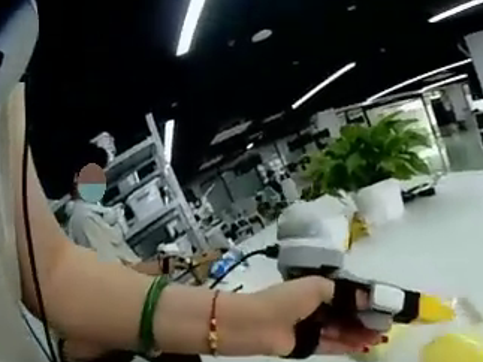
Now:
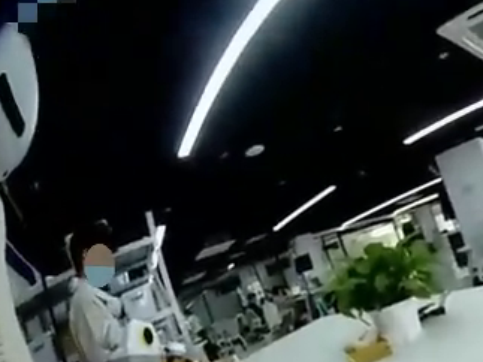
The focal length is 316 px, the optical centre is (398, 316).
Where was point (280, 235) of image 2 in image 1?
[299, 112]
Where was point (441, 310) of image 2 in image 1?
[431, 191]
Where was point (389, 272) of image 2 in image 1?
[369, 153]
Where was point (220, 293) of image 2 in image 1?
[240, 173]
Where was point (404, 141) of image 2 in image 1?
[429, 19]
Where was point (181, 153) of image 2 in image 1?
[179, 51]
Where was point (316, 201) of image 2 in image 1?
[335, 78]
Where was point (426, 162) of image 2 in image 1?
[455, 41]
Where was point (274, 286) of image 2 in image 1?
[293, 162]
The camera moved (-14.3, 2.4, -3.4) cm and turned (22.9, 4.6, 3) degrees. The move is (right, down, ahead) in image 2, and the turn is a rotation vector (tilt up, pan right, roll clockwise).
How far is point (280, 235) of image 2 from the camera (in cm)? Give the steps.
Match in image 1: (299, 112)
Lens distortion: too large to triangulate
Estimated depth ≈ 576.0 cm
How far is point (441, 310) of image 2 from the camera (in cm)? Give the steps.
Match in image 1: (431, 191)
Lens distortion: too large to triangulate
Estimated depth ≈ 116.0 cm
